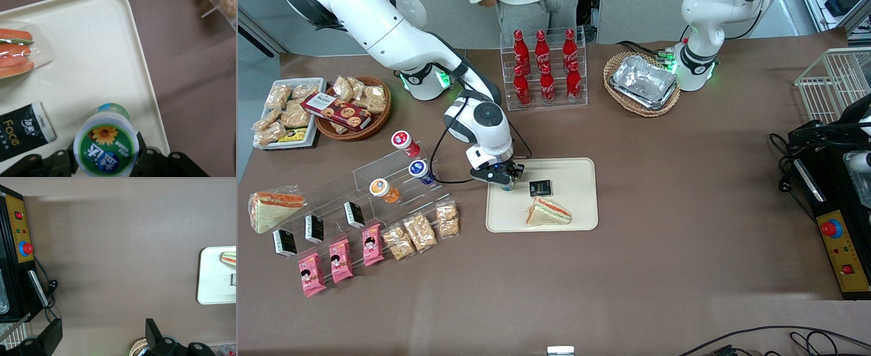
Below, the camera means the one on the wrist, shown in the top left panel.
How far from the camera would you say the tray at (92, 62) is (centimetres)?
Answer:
I'd say 19.5 centimetres.
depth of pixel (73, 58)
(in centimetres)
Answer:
19.4 centimetres, roughly.
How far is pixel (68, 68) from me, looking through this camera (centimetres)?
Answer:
19.4 centimetres from the camera.
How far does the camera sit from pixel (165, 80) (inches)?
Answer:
Estimated at 8.0 inches.
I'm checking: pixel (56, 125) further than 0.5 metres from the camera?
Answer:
No.
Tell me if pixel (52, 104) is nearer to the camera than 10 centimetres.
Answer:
No.
